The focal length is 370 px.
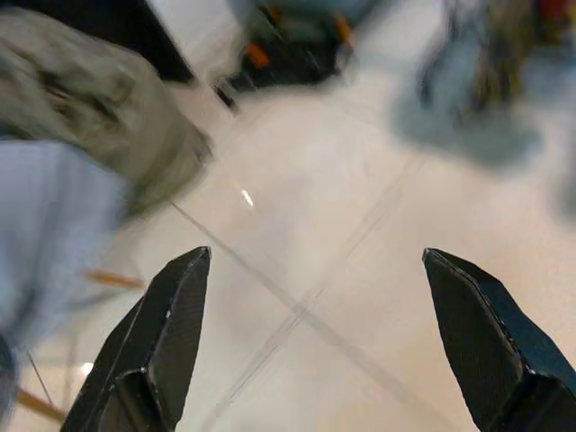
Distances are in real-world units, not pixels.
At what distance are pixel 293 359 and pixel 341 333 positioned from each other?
0.123m

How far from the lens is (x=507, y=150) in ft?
3.061

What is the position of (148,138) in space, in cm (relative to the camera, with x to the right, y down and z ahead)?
(-38.1, -19.3, 98.3)

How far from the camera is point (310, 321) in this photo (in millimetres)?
844

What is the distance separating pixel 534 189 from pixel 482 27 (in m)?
0.393

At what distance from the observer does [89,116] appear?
902mm

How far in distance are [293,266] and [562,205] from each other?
64.1cm

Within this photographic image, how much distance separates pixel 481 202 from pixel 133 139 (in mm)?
891

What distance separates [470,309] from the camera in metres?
0.085

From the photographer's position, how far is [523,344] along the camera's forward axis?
6.9cm

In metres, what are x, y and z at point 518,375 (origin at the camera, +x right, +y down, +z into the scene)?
(0.043, 0.031, 0.067)

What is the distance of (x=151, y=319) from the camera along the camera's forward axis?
2.98 inches

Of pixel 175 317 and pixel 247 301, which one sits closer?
pixel 175 317

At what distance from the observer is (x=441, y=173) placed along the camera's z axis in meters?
0.946

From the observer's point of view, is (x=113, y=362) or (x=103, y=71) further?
(x=103, y=71)

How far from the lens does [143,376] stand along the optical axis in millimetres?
66

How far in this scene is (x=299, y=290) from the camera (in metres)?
0.887

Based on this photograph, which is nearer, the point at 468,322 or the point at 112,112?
the point at 468,322

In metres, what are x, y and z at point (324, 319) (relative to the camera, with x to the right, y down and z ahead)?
(0.084, 0.257, 0.837)

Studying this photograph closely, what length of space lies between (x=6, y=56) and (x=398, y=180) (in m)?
0.976

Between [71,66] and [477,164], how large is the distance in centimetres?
102.8
